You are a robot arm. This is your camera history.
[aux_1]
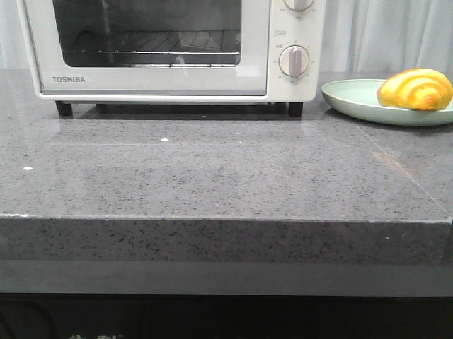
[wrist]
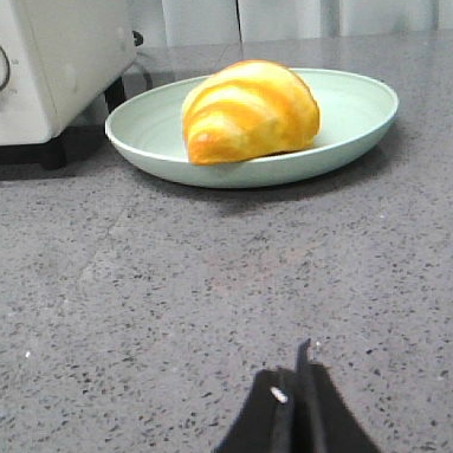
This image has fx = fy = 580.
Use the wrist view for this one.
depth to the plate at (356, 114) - 421 millimetres
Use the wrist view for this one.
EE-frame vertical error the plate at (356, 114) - 17 millimetres up
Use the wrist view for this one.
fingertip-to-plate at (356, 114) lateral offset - 49 millimetres to the right
